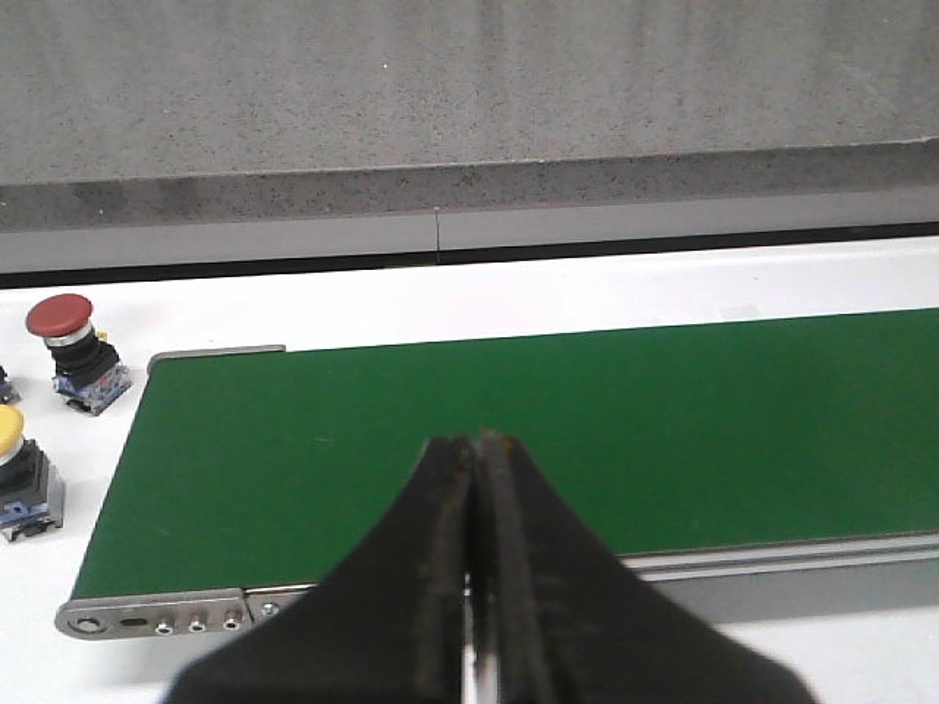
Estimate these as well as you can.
[request] If x were measured rightward from the left edge, which of the yellow button seen at (11, 418) and the image centre would have the higher x, the object or the centre?
[A] the object
[B] the centre
[reply] B
[request] In a per-half count of items, which half's total, left or right, does the red button seen at (56, 316) add to?
[A] right
[B] left
[reply] B
[request] Once the photo is flipped left to right, which side of the frame holds the yellow button seen at (11, 418), left or right?
[A] left
[B] right
[reply] B
